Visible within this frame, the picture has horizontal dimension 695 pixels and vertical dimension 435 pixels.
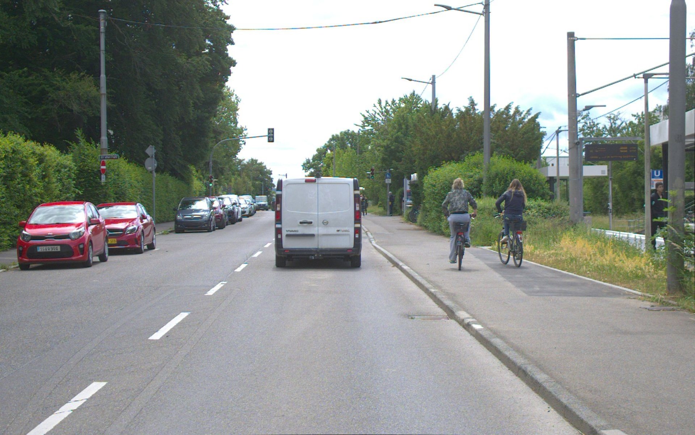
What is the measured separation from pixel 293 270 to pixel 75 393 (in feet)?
53.1

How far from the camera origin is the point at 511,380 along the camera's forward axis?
10801mm

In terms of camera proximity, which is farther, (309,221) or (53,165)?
(53,165)

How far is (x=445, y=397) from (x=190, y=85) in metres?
62.9

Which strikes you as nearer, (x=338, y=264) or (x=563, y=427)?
(x=563, y=427)

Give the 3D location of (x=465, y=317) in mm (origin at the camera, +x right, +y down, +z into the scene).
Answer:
(1510, 1303, 15608)

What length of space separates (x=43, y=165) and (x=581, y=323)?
26372 millimetres

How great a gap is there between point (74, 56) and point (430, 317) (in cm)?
5809

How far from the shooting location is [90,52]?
2495 inches

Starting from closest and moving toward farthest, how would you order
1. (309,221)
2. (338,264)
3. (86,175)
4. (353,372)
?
(353,372)
(309,221)
(338,264)
(86,175)

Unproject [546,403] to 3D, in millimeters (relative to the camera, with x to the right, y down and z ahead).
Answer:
(1550, 1453, 9552)

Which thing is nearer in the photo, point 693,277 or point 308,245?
point 693,277

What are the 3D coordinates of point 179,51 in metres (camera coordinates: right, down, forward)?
(-9.43, -9.13, 70.64)

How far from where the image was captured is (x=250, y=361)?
11.9 metres

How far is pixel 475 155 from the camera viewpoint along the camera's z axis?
55.9 metres

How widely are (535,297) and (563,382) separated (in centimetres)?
862

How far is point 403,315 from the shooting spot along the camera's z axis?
1665 cm

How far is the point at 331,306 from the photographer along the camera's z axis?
1793 cm

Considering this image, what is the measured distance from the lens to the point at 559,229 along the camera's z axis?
37369 mm

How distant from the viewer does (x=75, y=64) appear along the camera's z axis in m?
71.4

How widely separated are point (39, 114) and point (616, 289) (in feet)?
147

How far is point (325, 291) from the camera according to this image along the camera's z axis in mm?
20449

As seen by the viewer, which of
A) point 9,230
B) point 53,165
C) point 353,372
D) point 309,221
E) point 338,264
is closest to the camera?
point 353,372
